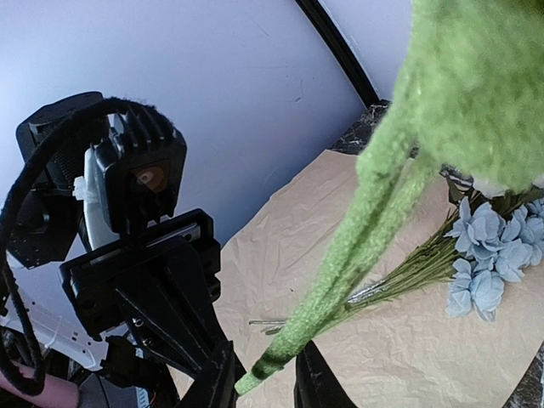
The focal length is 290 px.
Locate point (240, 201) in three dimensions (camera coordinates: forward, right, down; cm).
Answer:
(65.1, -5.2, -0.6)

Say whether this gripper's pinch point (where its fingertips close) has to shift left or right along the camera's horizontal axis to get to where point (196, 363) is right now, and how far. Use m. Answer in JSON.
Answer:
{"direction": "left", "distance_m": 0.031}

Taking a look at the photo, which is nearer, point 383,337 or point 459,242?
point 459,242

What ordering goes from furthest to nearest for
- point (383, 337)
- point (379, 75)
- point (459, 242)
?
point (379, 75) → point (383, 337) → point (459, 242)

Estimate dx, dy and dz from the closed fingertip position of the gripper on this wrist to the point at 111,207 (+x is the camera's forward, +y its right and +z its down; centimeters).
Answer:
(1.4, -6.2, -5.1)

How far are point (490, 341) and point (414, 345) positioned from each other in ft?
0.298

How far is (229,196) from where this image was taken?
0.636 metres

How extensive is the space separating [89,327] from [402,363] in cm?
31.1

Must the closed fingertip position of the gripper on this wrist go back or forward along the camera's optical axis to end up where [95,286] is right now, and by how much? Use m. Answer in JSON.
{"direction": "forward", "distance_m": 0.032}

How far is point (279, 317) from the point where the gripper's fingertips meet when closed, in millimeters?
358

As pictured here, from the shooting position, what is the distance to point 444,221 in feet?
1.122

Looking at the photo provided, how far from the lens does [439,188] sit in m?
0.369

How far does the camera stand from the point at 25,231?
0.175 m

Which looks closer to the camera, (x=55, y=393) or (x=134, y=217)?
(x=134, y=217)

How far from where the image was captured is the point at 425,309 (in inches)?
11.66

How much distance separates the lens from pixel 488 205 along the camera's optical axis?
0.248 meters

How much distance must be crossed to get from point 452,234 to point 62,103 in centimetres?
38.0

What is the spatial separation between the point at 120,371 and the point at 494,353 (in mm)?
549

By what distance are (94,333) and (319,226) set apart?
15.20 inches

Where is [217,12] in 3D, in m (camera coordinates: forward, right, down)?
(0.465, -0.089, -0.364)

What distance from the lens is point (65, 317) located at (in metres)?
0.609

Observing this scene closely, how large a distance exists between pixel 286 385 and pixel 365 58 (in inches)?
25.07

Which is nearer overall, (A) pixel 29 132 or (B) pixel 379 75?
(A) pixel 29 132

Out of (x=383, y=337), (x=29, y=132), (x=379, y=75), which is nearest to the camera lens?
(x=29, y=132)

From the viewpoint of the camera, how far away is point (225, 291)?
1.727 feet

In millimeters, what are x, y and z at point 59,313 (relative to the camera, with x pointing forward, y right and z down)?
(599, -538, 286)

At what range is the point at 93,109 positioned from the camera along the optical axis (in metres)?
0.094
